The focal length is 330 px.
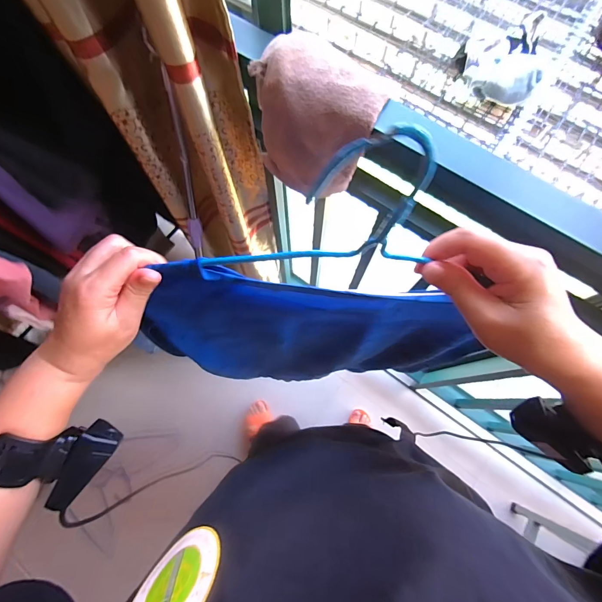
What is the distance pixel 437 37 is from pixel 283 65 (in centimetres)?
34.8

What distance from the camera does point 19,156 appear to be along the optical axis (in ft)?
1.68

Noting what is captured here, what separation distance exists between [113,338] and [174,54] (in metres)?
0.34

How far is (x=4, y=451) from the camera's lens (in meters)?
0.24

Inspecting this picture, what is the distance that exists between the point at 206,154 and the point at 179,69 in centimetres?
13.1

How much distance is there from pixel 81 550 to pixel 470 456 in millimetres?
1400

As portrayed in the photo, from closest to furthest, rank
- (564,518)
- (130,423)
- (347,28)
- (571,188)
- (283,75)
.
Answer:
1. (283,75)
2. (571,188)
3. (347,28)
4. (564,518)
5. (130,423)

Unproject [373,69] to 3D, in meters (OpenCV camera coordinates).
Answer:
(0.118, -0.379, 0.535)

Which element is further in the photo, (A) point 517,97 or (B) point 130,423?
(B) point 130,423

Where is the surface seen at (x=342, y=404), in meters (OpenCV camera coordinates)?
(0.166, 0.415, 1.321)

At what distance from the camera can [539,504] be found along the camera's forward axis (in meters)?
1.15

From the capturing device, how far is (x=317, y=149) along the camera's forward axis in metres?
0.44

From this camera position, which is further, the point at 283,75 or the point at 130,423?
the point at 130,423

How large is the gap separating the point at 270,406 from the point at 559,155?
1230mm

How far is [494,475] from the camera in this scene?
1.27m

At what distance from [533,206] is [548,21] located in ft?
1.52

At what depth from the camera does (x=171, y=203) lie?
72.6 centimetres

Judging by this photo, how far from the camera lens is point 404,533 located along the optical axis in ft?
0.59

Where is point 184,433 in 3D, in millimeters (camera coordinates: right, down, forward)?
(-479, 541, 1350)

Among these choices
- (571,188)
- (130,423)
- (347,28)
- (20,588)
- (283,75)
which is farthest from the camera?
(130,423)

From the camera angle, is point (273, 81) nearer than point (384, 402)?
Yes

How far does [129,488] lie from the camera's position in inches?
48.44

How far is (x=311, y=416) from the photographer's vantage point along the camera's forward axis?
135.2cm
